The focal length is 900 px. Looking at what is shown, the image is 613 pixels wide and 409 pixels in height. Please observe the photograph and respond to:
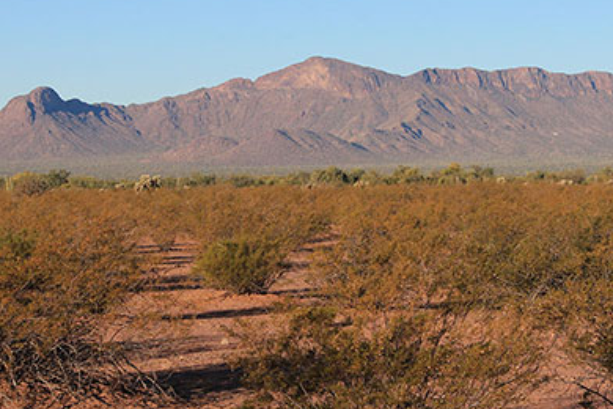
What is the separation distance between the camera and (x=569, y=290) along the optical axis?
10.7 m

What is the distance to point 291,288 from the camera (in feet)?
77.6

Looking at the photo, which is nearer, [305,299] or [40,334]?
[40,334]

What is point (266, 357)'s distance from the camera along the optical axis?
350 inches

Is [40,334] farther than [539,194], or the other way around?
[539,194]

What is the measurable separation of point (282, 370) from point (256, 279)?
42.0ft

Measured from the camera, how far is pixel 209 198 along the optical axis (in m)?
37.6

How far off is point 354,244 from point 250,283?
207 inches

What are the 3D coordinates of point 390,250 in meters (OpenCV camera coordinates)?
(1.50, 0.83, 15.96)

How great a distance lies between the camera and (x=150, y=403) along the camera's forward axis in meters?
12.3

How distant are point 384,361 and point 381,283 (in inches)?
69.0

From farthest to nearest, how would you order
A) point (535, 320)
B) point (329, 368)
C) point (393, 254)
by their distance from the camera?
point (393, 254) > point (535, 320) > point (329, 368)

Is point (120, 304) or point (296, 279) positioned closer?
point (120, 304)

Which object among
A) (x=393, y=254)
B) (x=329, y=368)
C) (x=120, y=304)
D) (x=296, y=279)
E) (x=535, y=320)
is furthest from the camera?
(x=296, y=279)

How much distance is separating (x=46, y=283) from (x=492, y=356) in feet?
20.5

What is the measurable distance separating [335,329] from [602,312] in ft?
10.9

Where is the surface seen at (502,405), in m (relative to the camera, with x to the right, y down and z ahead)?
(1.90, 1.95, 8.72)

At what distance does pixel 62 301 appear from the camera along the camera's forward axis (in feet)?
38.2

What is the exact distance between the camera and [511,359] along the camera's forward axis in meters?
8.65

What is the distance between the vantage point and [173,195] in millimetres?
42228

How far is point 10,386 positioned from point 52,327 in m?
1.11

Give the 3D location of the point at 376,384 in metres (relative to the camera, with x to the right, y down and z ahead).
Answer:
(0.66, 1.68, 8.44)

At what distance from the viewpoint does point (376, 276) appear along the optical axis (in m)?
10.7
